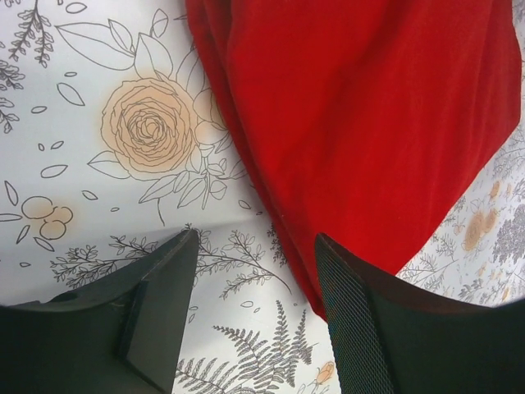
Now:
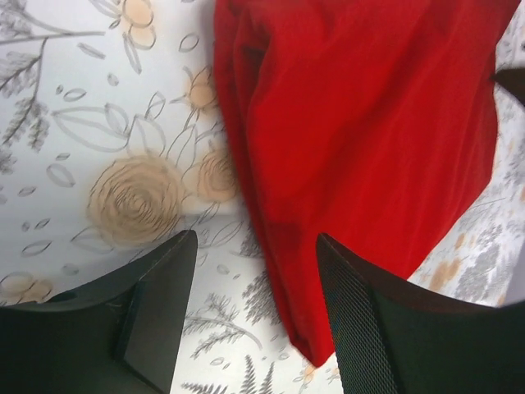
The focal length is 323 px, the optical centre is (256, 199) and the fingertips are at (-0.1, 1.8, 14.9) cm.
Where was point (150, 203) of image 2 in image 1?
[163, 129]
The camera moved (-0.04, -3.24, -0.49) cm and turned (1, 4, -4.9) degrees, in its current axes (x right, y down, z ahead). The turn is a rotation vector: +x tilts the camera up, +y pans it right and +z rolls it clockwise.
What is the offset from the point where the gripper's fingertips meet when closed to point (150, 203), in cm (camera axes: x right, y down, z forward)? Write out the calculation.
In image 1: (163, 129)
Lens distortion: small
With the camera's turn undone = (163, 129) rotated by (-1, -4, 4.9) degrees = (145, 125)
Parallax in y = 125 − 203 = -78 px
Pixels from centre = 125 − 199 = -74 px
Depth = (focal length × move down − pixels from centre × move ahead) ÷ parallax = (323 × (-3.24) − (-74) × (-0.49)) ÷ (-78) = (-1046.52 − 36.26) ÷ (-78) = -1082.78 ÷ (-78) = 13.9 cm
Right of the camera = (x − centre x) × depth ÷ focal length = (150 − 256) × 13.9 ÷ 323 = -4.6 cm
Down from the camera = (y − centre y) × depth ÷ focal length = (203 − 199) × 13.9 ÷ 323 = 0.2 cm
From the fingertips = (right, down, depth) − fingertips = (-4.6, 0.2, 13.9) − (-0.1, 1.8, 14.9) = (-4.5, -1.6, -1.0) cm
If I closed now, would that point be between the fingertips? maybe
